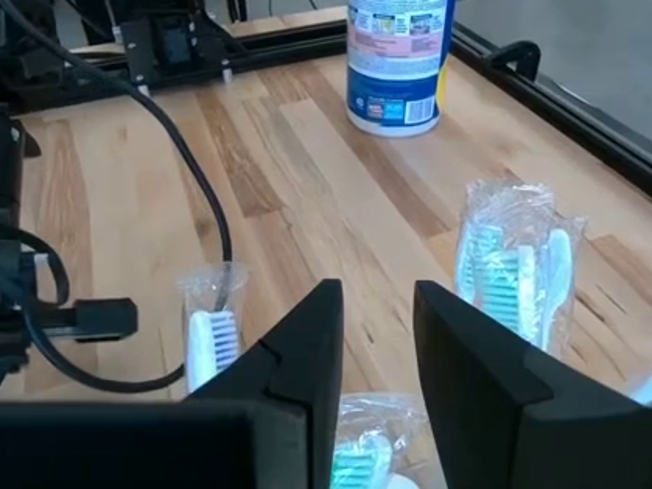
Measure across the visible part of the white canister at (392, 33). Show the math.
Actual span ≈ 9.8 cm
Edges: (349, 33), (450, 34)
Span in pixels = sqrt((450 - 349)^2 + (34 - 33)^2) = 101 px
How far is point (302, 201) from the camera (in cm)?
47.3
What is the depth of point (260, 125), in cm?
57.9
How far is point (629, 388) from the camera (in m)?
0.326
